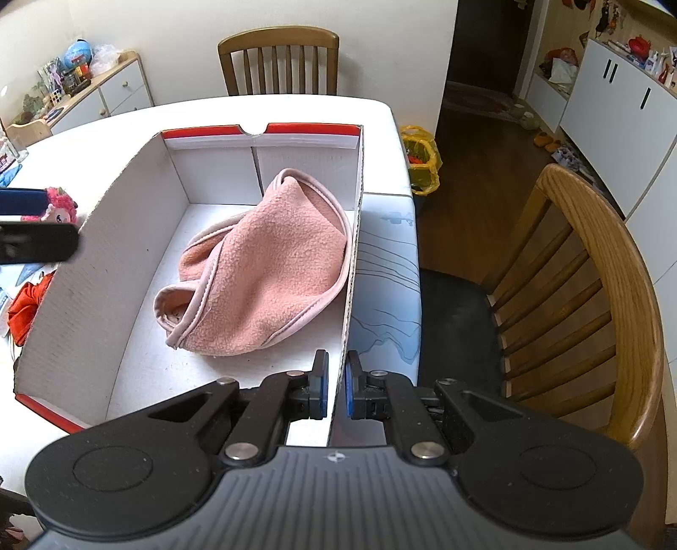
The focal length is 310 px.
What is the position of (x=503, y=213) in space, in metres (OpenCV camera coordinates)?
(0.816, -0.324, 1.363)

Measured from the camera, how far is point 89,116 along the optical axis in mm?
734

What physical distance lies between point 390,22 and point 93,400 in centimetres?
126.8

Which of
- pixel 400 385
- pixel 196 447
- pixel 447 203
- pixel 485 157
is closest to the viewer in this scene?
pixel 196 447

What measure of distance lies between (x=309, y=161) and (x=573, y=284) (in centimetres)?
135.7

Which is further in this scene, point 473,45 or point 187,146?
point 473,45

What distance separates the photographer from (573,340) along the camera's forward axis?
0.37 meters

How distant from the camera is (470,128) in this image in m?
1.84

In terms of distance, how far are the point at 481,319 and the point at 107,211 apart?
25.83 inches

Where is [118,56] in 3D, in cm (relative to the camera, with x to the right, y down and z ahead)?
(-89.7, -92.3, 81.5)

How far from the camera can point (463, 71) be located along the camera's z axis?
2.13m

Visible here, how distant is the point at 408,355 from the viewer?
24.7cm

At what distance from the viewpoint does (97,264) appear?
206 mm

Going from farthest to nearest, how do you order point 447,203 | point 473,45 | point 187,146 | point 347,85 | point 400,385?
point 473,45 > point 447,203 > point 347,85 > point 187,146 > point 400,385

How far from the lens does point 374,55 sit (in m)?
0.96

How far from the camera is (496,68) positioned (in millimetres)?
2048

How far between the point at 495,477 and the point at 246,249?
0.19 m

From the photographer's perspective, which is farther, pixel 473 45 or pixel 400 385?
pixel 473 45

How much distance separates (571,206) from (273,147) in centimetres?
42.9

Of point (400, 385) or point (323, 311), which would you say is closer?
point (400, 385)

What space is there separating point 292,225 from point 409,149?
1198mm

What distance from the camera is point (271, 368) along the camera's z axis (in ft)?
0.78

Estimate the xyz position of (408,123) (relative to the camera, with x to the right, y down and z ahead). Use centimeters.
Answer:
(31.2, -67.0, 121.1)
